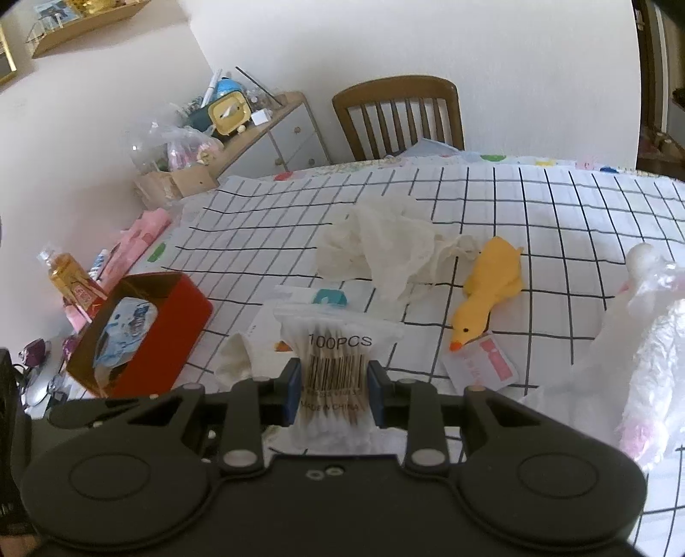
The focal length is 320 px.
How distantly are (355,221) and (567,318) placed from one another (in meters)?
0.223

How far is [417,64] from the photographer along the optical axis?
0.850 m

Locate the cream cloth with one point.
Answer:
[233,358]

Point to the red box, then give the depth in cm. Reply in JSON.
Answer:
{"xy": [171, 330], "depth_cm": 33.3}

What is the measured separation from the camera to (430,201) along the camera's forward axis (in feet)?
1.279

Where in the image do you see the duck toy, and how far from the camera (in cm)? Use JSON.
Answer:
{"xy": [492, 287], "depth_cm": 24.7}

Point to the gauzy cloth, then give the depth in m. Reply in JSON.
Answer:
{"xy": [385, 253], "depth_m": 0.289}

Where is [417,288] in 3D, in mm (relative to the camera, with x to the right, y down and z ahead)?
(79, -4, 307)

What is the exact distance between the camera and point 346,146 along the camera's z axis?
3.937 ft

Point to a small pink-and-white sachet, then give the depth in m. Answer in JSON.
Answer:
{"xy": [482, 362], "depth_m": 0.225}

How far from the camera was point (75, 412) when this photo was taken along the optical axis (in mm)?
149

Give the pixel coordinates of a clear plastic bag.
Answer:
(642, 334)

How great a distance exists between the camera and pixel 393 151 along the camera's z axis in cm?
109.9

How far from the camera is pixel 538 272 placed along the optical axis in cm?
26.5

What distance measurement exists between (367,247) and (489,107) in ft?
3.201

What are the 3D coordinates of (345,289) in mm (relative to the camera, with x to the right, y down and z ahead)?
(10, -3, 339)

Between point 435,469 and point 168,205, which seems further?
point 168,205

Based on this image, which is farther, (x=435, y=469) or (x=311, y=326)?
(x=311, y=326)

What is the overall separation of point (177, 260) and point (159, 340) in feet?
0.834

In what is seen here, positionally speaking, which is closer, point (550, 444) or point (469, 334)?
point (550, 444)

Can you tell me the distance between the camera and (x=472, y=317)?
24.2 centimetres

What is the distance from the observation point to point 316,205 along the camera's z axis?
18.73 inches

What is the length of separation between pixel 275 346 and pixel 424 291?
0.150m
